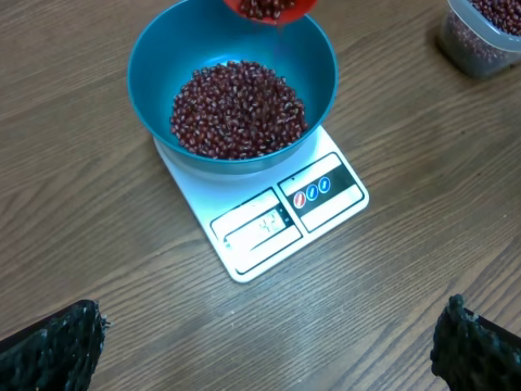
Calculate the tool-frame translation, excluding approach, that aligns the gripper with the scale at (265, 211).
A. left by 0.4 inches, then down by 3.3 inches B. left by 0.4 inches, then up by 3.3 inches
A. left by 0.4 inches, then down by 3.3 inches
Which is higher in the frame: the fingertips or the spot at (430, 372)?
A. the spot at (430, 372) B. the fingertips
B. the fingertips
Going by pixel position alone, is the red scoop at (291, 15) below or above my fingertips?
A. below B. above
B. above
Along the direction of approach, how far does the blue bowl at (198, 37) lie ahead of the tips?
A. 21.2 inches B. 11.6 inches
B. 11.6 inches
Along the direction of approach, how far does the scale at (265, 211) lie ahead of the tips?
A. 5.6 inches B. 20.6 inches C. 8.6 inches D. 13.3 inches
C. 8.6 inches
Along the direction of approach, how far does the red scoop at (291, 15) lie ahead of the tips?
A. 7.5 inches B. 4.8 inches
A. 7.5 inches
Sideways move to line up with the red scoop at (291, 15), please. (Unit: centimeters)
right by 1.1 centimeters
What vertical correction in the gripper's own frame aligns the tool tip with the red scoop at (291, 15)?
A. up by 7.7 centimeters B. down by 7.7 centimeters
A. up by 7.7 centimeters
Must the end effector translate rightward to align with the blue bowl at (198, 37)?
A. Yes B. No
B. No
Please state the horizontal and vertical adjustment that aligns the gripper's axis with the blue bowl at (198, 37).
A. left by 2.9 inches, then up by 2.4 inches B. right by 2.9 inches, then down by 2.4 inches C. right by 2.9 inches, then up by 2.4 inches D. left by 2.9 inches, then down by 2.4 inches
A. left by 2.9 inches, then up by 2.4 inches
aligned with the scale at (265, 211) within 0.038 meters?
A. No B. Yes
A. No
